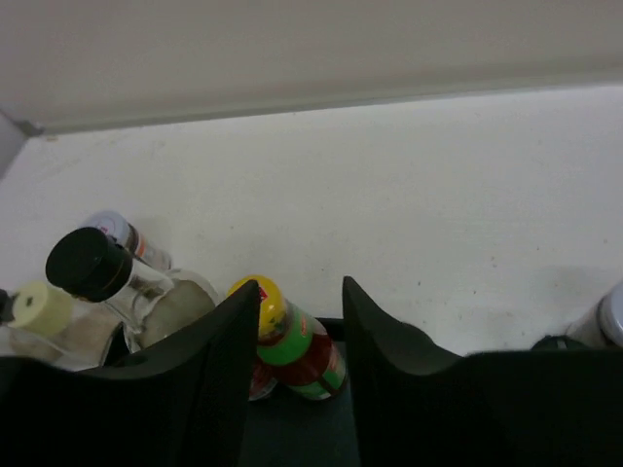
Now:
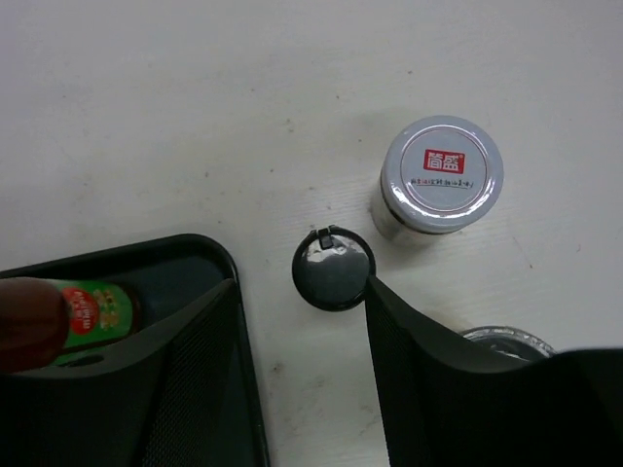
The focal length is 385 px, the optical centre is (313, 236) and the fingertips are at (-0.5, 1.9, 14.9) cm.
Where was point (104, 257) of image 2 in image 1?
[335, 324]
